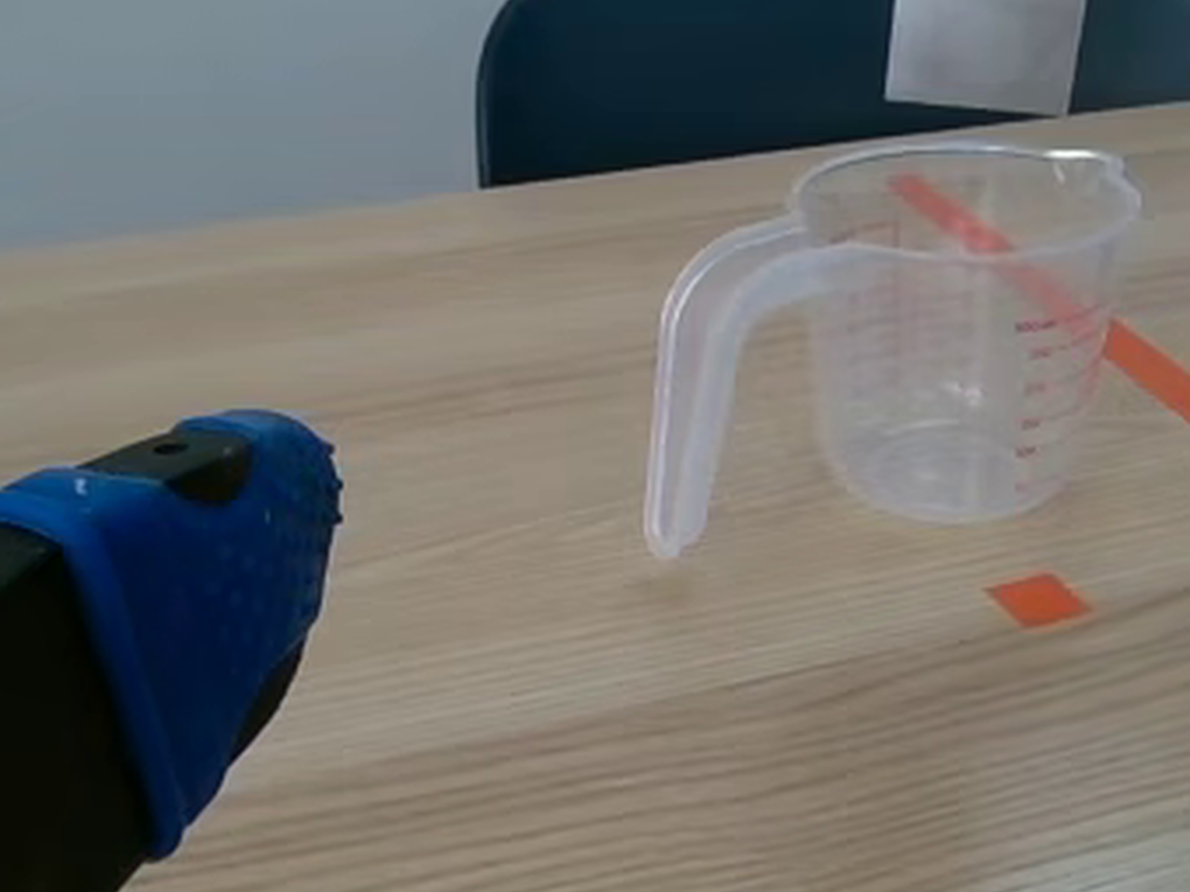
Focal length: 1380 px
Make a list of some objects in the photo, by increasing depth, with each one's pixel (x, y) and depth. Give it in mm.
1. clear plastic measuring cup: [957, 299], 330 mm
2. orange tape: [1044, 599], 360 mm

